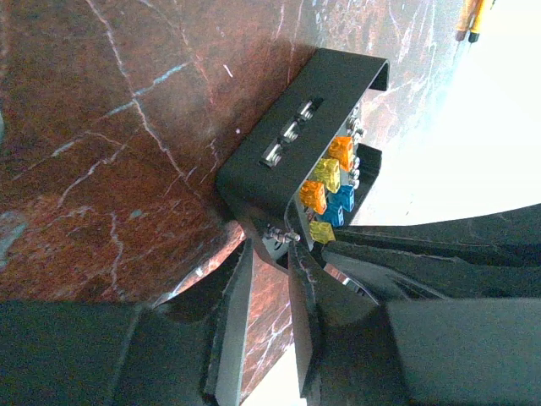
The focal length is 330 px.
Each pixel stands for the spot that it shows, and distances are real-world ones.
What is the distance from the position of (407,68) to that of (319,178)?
212 millimetres

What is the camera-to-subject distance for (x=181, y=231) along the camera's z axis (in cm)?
12.1

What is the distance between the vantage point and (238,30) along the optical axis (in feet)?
0.35

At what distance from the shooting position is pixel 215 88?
0.11m

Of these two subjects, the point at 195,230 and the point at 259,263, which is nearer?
the point at 195,230

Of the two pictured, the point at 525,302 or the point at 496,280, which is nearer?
the point at 525,302

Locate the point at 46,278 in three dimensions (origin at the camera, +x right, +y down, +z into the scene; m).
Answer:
(-0.058, 0.019, 0.084)

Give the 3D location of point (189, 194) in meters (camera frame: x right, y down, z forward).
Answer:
(-0.029, -0.003, 0.118)

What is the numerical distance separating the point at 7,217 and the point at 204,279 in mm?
50

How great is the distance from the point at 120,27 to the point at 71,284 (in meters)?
0.07

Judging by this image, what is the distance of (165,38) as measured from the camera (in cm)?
8.6

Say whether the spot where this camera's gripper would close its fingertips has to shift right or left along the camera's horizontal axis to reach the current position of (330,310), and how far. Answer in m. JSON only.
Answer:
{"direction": "right", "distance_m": 0.019}

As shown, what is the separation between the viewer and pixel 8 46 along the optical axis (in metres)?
0.06

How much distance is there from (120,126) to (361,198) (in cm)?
14.6

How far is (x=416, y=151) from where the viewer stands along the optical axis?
505 millimetres

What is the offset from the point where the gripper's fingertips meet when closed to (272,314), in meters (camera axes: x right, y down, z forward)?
(0.007, 0.062, 0.090)

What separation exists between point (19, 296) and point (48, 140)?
39 mm

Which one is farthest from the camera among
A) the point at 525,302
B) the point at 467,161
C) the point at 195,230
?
the point at 467,161

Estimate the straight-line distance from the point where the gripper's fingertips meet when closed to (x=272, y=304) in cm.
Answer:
9.8

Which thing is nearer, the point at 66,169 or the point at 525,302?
the point at 525,302

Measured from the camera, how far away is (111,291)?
104 millimetres

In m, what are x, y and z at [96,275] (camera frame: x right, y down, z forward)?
(-0.052, 0.021, 0.097)

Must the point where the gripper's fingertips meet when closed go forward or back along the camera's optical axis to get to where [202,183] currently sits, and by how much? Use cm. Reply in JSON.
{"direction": "back", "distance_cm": 2.9}

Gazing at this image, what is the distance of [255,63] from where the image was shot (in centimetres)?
12.0

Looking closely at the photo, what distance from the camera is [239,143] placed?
0.13 m

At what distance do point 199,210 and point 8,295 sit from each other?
6.3cm

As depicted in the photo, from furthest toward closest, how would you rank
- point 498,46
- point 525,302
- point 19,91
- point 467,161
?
point 467,161 → point 498,46 → point 19,91 → point 525,302
